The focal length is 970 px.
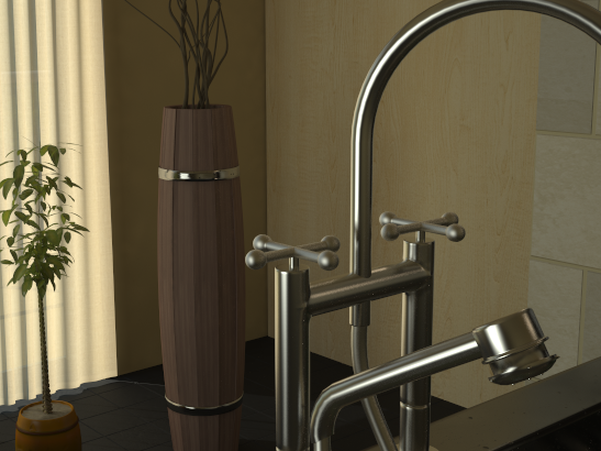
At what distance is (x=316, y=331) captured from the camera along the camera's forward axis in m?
3.57

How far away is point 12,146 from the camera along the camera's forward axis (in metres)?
2.93

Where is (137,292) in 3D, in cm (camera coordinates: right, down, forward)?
(-56, 23, 335)

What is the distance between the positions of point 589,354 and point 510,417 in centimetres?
134

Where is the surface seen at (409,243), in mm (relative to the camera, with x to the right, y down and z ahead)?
(103, 17, 937)

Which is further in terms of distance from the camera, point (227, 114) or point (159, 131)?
point (159, 131)

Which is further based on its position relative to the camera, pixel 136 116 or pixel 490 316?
pixel 136 116

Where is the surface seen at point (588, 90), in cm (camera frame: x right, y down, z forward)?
(65, -31, 226)

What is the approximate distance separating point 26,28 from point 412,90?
3.94ft

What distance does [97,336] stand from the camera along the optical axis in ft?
10.6

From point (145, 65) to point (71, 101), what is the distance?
32cm

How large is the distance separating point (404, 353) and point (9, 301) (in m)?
2.25

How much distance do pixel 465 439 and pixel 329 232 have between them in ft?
7.94

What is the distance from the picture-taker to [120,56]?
3.17 meters

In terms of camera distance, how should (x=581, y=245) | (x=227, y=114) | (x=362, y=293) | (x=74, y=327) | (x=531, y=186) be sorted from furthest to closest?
(x=74, y=327) → (x=531, y=186) → (x=227, y=114) → (x=581, y=245) → (x=362, y=293)

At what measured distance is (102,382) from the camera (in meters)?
3.28

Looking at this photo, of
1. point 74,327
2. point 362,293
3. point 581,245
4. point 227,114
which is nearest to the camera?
point 362,293

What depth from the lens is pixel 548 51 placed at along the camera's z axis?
232cm

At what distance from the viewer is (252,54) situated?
354 cm

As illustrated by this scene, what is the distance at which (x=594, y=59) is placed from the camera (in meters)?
2.24

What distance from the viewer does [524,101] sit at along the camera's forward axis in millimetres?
2778

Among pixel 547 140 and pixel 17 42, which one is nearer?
pixel 547 140

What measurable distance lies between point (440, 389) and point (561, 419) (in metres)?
2.10
